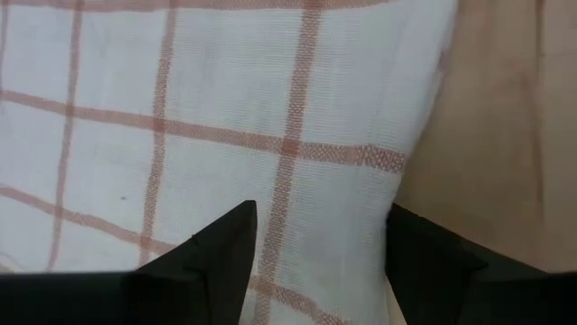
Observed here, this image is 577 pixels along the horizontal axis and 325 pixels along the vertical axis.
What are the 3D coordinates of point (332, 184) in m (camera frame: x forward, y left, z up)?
(0.104, -0.015, -0.007)

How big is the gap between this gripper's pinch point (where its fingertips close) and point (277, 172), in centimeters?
2.3

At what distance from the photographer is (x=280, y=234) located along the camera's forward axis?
0.11 meters

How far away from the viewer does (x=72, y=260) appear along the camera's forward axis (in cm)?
15.8

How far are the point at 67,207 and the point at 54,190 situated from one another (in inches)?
0.52

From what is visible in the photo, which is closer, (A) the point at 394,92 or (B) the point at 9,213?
(A) the point at 394,92

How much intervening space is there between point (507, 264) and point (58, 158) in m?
0.20

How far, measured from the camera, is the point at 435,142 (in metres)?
0.10

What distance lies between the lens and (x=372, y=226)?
0.10m

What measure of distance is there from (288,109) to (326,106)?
1.5 cm

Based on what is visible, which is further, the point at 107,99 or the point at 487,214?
the point at 107,99

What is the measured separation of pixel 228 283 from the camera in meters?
0.07

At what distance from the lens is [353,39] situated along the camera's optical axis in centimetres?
9.9

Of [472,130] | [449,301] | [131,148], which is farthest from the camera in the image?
[131,148]

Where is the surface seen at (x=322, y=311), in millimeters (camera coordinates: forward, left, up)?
(108, -12, -54)

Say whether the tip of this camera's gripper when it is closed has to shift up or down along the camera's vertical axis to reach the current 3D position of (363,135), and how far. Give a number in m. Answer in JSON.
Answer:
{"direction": "up", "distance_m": 0.029}

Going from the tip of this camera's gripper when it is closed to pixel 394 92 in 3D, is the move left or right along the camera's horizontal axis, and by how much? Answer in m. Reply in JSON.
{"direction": "right", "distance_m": 0.024}

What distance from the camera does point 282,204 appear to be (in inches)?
4.41

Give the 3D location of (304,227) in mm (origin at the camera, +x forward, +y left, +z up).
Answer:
(109, -5, -23)

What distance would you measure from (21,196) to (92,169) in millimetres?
64

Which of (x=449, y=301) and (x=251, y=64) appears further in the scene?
(x=251, y=64)

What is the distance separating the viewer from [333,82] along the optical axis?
103 mm

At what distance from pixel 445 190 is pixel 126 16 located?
15.5 cm

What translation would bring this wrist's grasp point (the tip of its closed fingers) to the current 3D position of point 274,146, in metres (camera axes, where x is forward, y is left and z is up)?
(0.003, 0.016, 0.026)

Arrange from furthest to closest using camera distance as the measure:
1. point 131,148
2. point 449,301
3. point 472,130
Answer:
point 131,148 → point 472,130 → point 449,301

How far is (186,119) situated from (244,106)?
2.9cm

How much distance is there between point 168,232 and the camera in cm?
13.4
